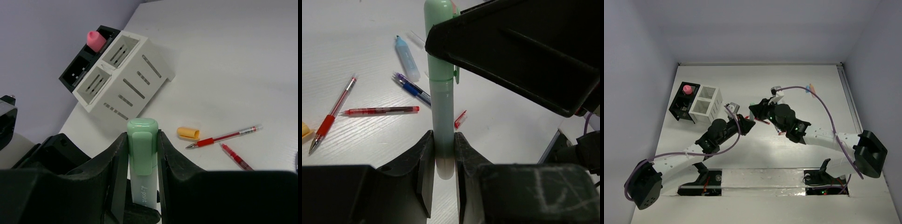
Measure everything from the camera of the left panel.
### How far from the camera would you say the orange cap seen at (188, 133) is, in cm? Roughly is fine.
35 centimeters

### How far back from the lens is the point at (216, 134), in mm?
339 millimeters

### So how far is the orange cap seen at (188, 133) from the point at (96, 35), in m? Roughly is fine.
0.31 meters

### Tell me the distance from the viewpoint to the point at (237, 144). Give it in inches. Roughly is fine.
12 inches

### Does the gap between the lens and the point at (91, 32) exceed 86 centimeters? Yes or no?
no

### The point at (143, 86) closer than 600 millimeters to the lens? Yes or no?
yes

